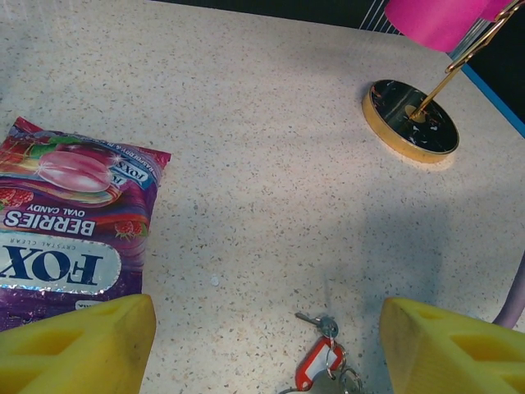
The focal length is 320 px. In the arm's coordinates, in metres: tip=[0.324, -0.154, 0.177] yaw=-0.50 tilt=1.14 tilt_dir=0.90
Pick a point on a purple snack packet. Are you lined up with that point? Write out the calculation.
Purple snack packet: pixel (66, 222)
Where the gripper would land, going straight down: (187, 380)
Gap right in the picture ≈ -0.102 m
Gap up in the picture ≈ 0.088 m
Picture right, in the arm's axes = (cos(yaw), sin(yaw)) = (cos(-0.50), sin(-0.50)) = (0.878, -0.479)
Picture up, in the arm's axes = (-sin(yaw), cos(yaw)) = (0.479, 0.878)
Move = gap right * picture right + gap up * picture up = -0.102 * (0.878, -0.479) + 0.088 * (0.479, 0.878) = (-0.047, 0.126) m
Goal = tip + move = (0.324, -0.154) + (-0.047, 0.126) = (0.277, -0.028) m
Distance to move = sqrt((-0.047)^2 + 0.126^2) = 0.134 m
Lined up (within 0.02 m)? 0.134 >= 0.02, so no
